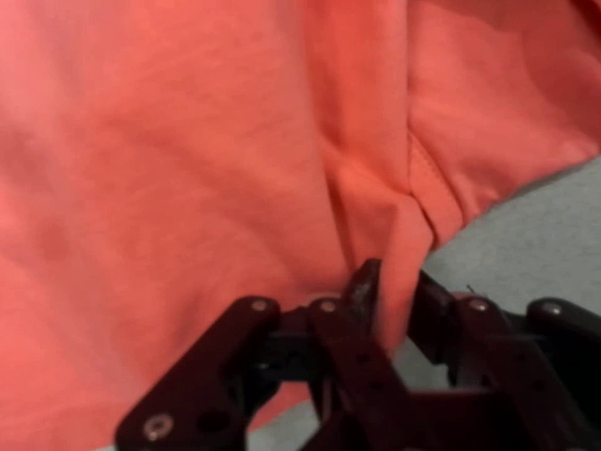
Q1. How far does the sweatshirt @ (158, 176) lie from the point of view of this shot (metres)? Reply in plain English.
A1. The camera sees the sweatshirt @ (158, 176) at a depth of 0.137 metres.

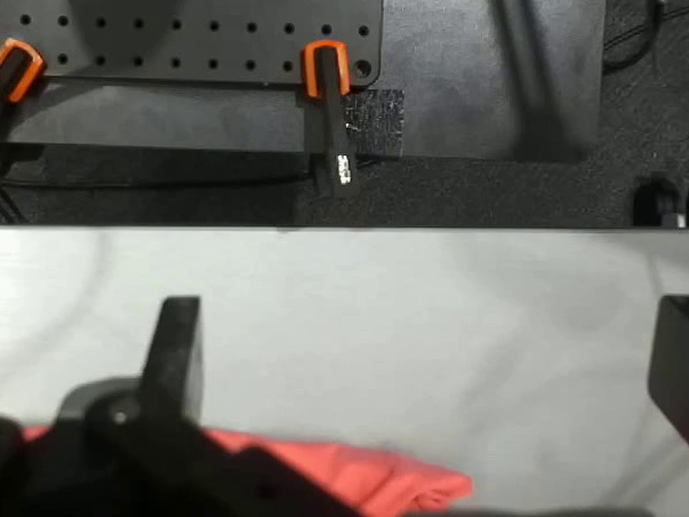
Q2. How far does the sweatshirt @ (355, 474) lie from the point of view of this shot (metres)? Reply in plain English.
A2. The camera sees the sweatshirt @ (355, 474) at a depth of 0.635 metres.

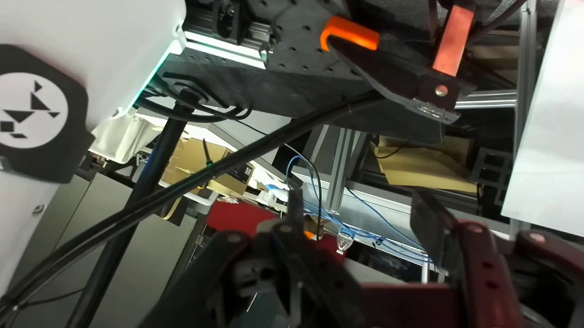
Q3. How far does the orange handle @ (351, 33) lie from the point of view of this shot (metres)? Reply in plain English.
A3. The camera sees the orange handle @ (351, 33) at a depth of 0.217 metres.

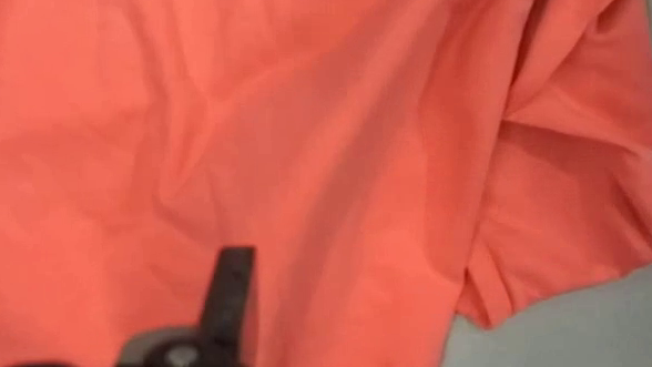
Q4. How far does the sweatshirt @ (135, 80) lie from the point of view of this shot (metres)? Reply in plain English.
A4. The camera sees the sweatshirt @ (135, 80) at a depth of 0.355 metres.

